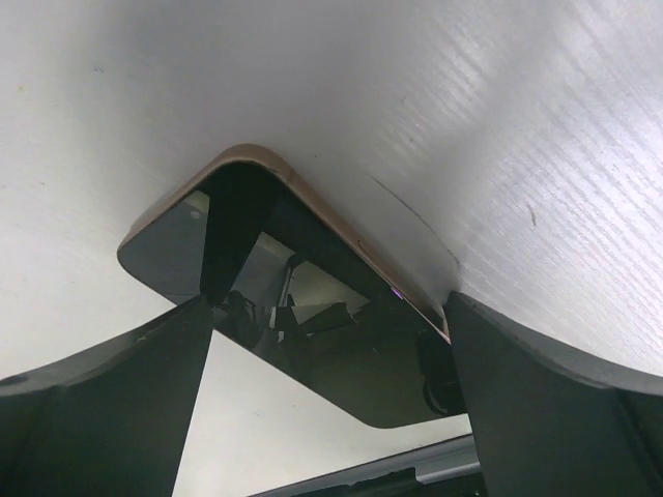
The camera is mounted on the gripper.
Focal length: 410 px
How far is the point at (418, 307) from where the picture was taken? 0.142 metres
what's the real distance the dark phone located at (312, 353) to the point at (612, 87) 0.132 metres
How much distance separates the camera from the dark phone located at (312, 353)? 0.168 metres
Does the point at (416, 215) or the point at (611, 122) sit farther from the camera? the point at (416, 215)
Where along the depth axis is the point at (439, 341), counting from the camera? 0.152 metres
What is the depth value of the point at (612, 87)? 0.091 metres
